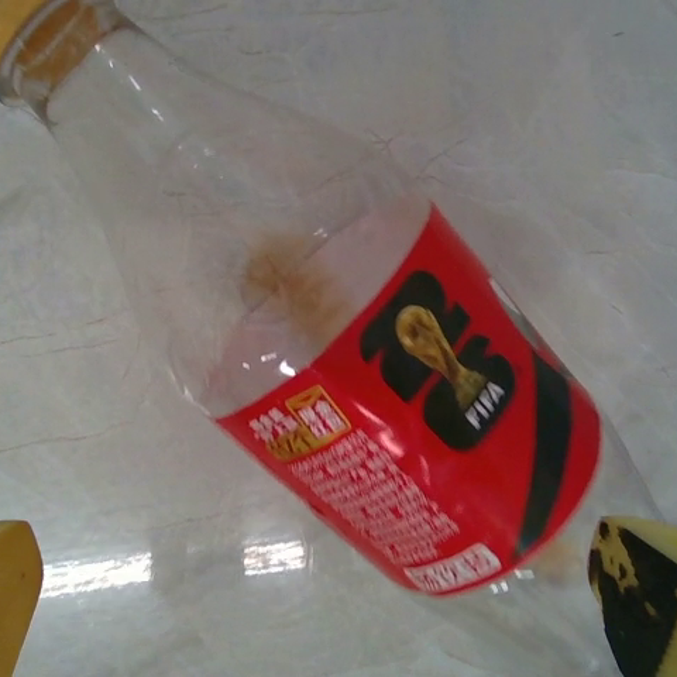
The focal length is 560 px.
hand lined up w/ the bottle at pixel x=309, y=299 to within 2 centimeters?
A) No
B) Yes
A
Determine whether the red label at pixel x=439, y=437 is within 2 centimeters of the end-effector fingertips.
A) Yes
B) No
B
What's the remaining forward stroke to the bottle at pixel x=309, y=299?
A) 13 centimeters
B) 3 centimeters
C) 1 centimeter
D) 6 centimeters
B
